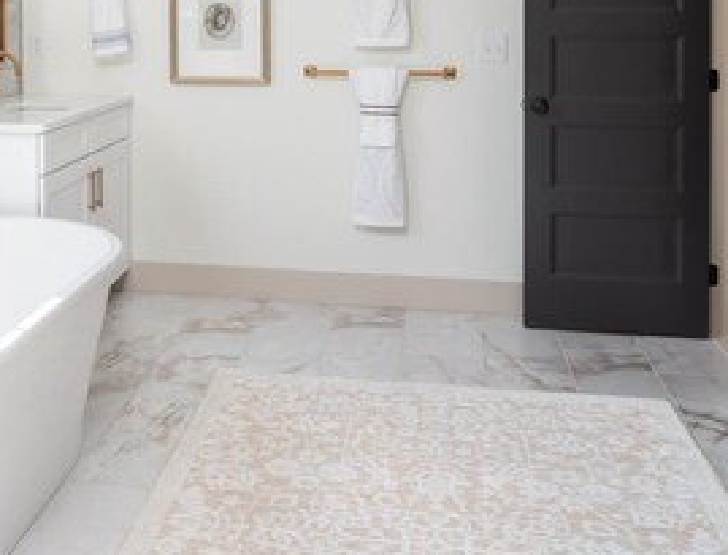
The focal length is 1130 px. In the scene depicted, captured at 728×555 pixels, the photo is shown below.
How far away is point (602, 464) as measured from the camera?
331cm

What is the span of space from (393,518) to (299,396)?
36.1 inches

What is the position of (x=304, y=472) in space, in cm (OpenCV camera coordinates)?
(-17, 53, 316)

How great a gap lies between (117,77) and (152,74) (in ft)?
0.55

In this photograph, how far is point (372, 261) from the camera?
497cm

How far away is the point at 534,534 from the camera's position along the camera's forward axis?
2.85 metres

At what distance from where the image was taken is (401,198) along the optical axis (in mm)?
4808

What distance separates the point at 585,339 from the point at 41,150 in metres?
2.22

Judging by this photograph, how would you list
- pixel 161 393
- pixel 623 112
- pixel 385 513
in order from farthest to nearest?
pixel 623 112
pixel 161 393
pixel 385 513

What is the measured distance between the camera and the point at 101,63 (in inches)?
194

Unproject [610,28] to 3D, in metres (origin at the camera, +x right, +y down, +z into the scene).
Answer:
(0.95, -0.97, 4.44)

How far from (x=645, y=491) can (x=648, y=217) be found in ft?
5.52

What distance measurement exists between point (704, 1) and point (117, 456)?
279cm

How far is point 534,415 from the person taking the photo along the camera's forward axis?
3.67 m

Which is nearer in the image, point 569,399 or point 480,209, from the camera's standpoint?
point 569,399

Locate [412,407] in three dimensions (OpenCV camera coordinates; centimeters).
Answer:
(15, 40, 370)

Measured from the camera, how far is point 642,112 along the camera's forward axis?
4490 millimetres

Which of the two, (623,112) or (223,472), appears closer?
(223,472)

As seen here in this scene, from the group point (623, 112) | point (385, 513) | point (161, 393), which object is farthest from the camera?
point (623, 112)

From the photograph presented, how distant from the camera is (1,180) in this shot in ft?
12.5

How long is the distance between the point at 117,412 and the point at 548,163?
6.63 ft

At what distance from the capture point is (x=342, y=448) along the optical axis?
334cm

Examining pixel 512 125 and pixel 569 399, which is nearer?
pixel 569 399
